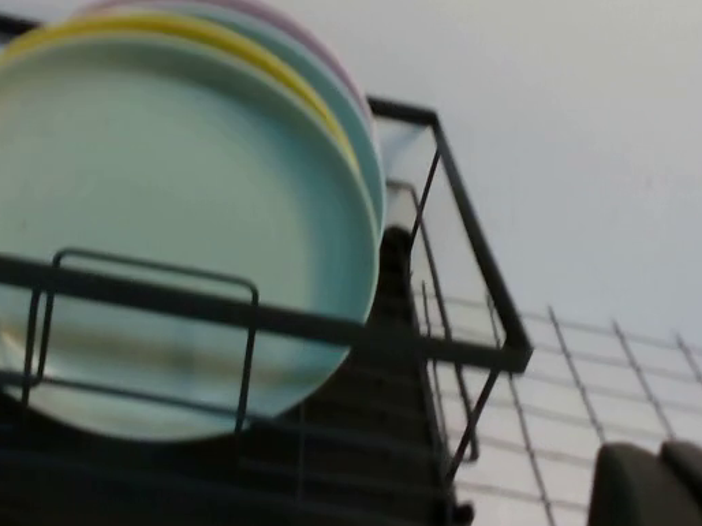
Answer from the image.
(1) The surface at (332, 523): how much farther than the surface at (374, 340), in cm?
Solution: 7 centimetres
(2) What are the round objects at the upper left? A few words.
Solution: A stack of colored plates
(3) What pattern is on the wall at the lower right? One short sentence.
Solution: Dark crossing lines form a grid there.
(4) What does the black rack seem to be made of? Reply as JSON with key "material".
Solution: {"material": "metal wire"}
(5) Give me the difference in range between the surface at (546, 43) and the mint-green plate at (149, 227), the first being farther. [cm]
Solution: 14 centimetres
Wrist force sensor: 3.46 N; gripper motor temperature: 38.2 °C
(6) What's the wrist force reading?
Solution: 3.46 N
